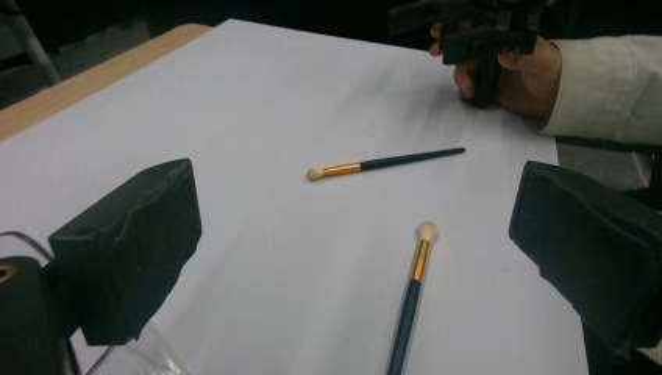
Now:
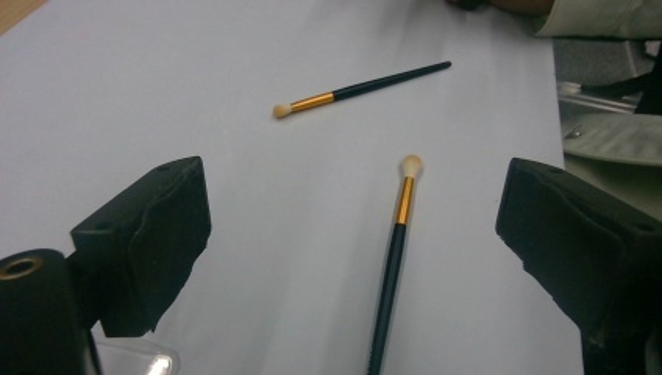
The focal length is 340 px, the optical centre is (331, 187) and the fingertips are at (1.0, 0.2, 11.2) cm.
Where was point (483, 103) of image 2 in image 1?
[494, 185]
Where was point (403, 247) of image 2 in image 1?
[417, 301]
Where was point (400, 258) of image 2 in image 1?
[414, 311]
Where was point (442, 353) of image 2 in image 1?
out of view
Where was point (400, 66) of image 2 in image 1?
[421, 147]
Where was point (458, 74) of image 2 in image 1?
[471, 158]
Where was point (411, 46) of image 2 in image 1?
[431, 132]
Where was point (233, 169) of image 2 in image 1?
[266, 220]
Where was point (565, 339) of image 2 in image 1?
out of view
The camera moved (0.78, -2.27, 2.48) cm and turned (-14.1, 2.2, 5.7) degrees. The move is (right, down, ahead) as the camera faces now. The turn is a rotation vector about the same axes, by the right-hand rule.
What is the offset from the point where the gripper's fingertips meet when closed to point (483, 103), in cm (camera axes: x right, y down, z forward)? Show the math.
Same point in image 1: (494, 185)
Lens distortion: small
Corrected for the turn = (494, 185) rotated by (14.1, -2.2, -5.7) degrees = (479, 84)
Disparity in y = 84 - 103 = -19 px
Pixels from centre = 84 - 187 = -103 px
Depth = (focal length * move down - pixels from centre * move ahead) / disparity = (340 * (-2.27) - (-103) * 2.48) / (-19) = (-771.8 - (-255.44)) / (-19) = -516.36 / (-19) = 27.2 cm
Right of the camera ~ 12.3 cm
Down from the camera ~ -6.8 cm
Offset = (right, down, depth) - fingertips = (12.3, -6.8, 27.2) - (1.0, 0.2, 11.2) = (11.3, -7.0, 16.0) cm
Between the fingers? no
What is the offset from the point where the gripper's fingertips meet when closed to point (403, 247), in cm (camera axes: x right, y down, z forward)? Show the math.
Same point in image 1: (417, 301)
Lens distortion: small
Corrected for the turn = (417, 301) rotated by (14.1, -2.2, -5.7) degrees = (406, 205)
Disparity in y = 205 - 247 = -42 px
Pixels from centre = 205 - 187 = 18 px
Depth = (focal length * move down - pixels from centre * move ahead) / disparity = (340 * (-2.27) - 18 * 2.48) / (-42) = (-771.8 - 44.64) / (-42) = -816.44 / (-42) = 19.4 cm
Right of the camera = (x - centre x) * depth / focal length = (403 - 331) * 19.4 / 340 = 4.1 cm
Down from the camera = (y - centre y) * depth / focal length = (247 - 187) * 19.4 / 340 = 3.4 cm
Offset = (right, down, depth) - fingertips = (4.1, 3.4, 19.4) - (1.0, 0.2, 11.2) = (3.1, 3.2, 8.2) cm
Between the fingers? no
